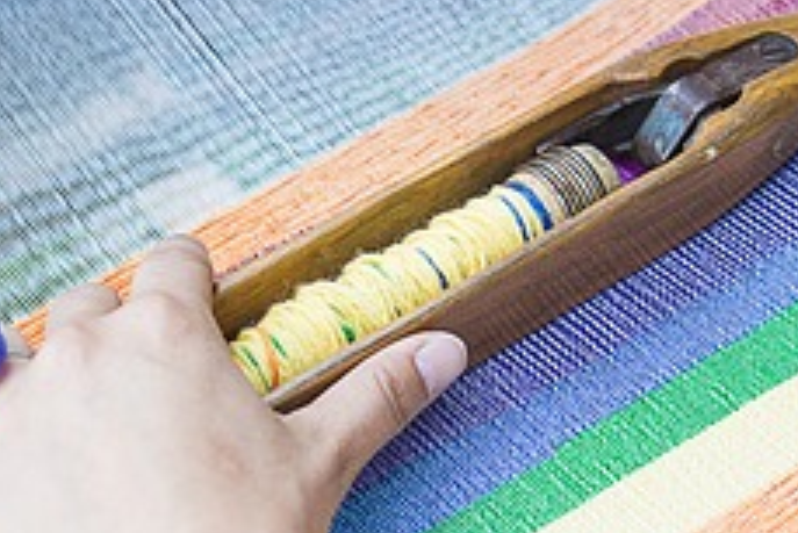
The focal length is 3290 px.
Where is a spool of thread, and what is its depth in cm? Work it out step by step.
Pixel: (423, 266)
Edge pixels: (242, 367), (608, 158)
Apparent size = sqrt((608 - 242)^2 + (367 - 158)^2) = 421 px
Physical size ≈ 9.5 cm
Distance from the camera = focal length * physical size / apparent size = 3290 * 9.5 / 421 = 74.2 cm
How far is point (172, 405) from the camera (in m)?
0.696
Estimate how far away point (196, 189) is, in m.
0.822
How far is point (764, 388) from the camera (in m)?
0.758
